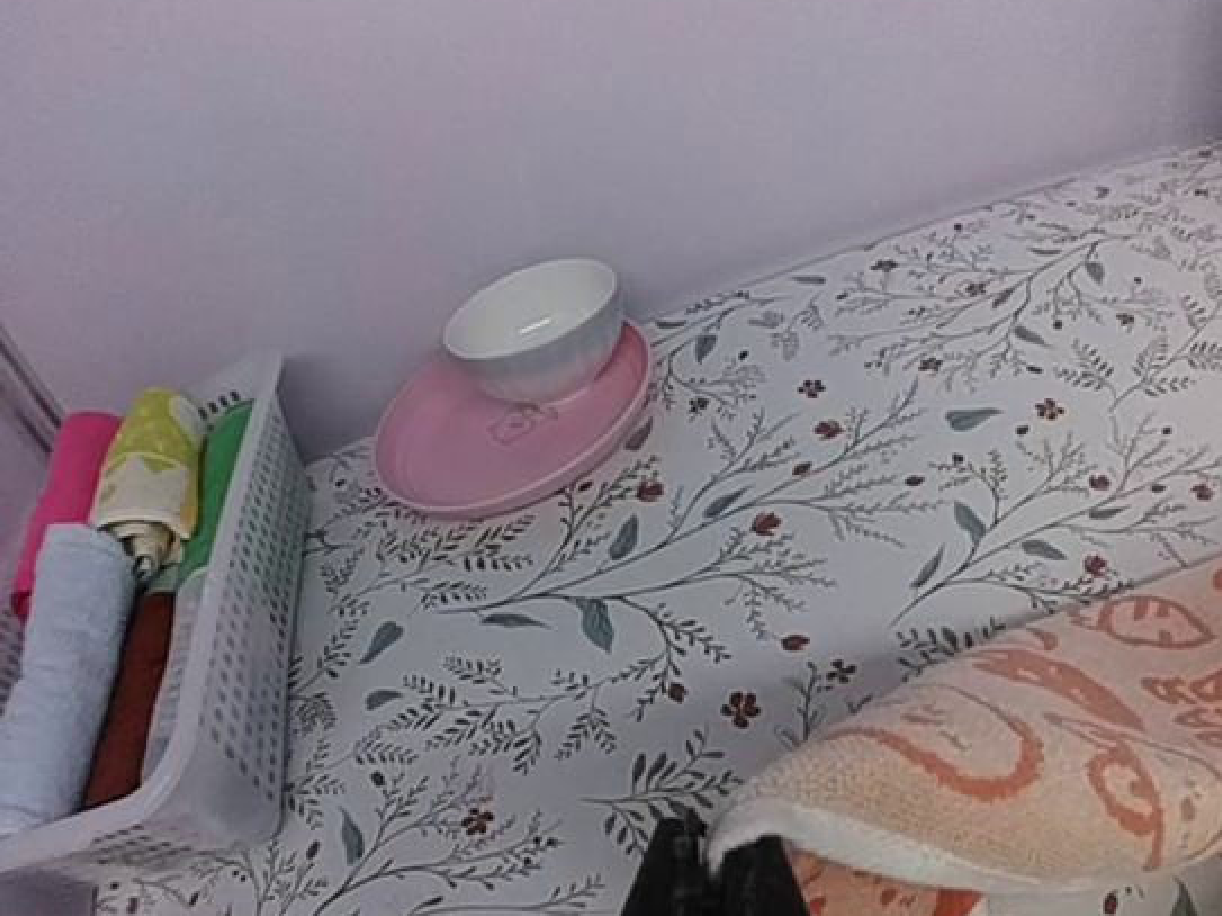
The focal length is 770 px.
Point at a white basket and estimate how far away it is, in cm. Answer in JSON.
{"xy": [212, 795], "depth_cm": 25.8}
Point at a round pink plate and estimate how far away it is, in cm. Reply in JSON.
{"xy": [462, 453], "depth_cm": 48.8}
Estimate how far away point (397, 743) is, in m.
0.340
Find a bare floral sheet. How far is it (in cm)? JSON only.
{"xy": [941, 435], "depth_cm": 40.5}
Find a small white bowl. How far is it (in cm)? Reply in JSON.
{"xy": [527, 356], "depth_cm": 43.9}
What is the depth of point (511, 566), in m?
0.411
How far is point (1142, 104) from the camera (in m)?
0.582
